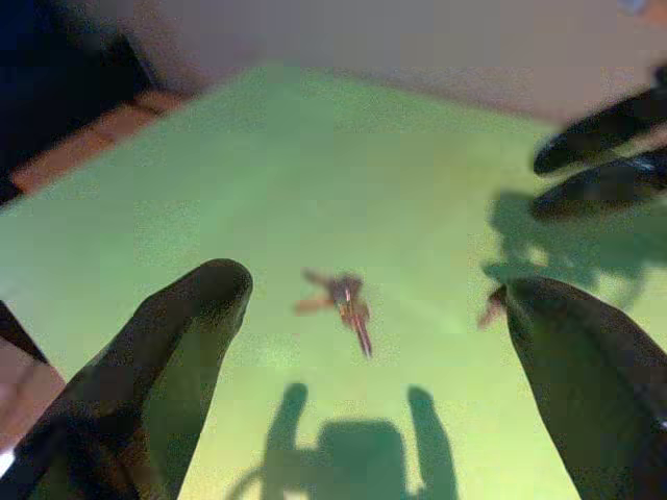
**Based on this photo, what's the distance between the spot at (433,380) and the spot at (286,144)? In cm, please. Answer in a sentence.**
I'd say 30.1 cm.

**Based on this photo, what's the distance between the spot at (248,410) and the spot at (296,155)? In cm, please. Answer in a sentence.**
I'd say 26.8 cm.

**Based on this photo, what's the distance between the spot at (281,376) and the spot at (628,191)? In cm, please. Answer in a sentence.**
I'd say 22.0 cm.

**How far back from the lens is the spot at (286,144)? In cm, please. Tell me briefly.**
About 45.8 cm from the camera.

